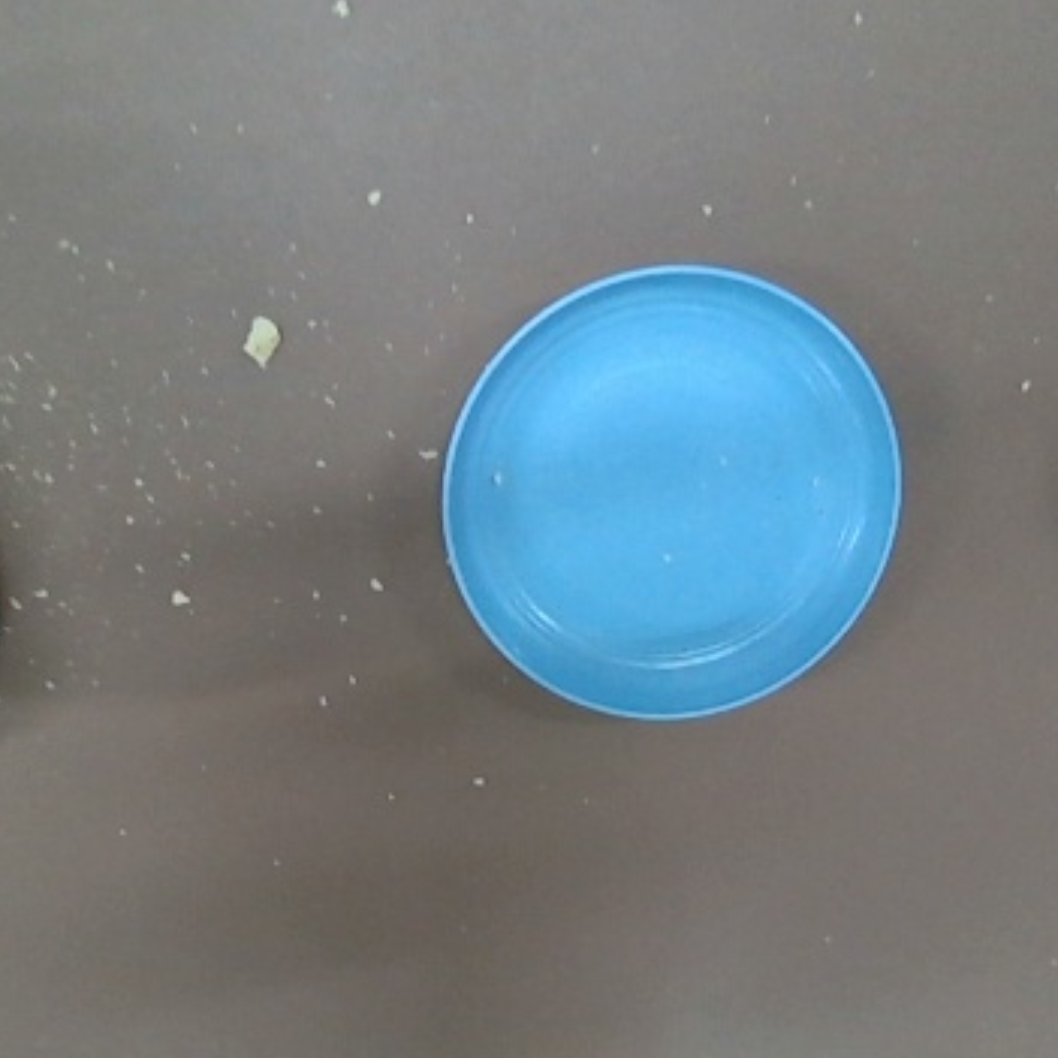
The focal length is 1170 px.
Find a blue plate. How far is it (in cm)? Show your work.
Pixel: (673, 489)
Edge pixels: (441, 492), (899, 492)
Size in pixels = 899 − 441 = 458 px
Real size ≈ 19.8 cm
Depth = focal length × real size ÷ size in pixels = 1170 × 19.8 ÷ 458 = 50.6 cm
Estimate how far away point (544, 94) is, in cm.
46.4
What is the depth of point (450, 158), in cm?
47.0
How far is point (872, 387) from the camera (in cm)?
48.4
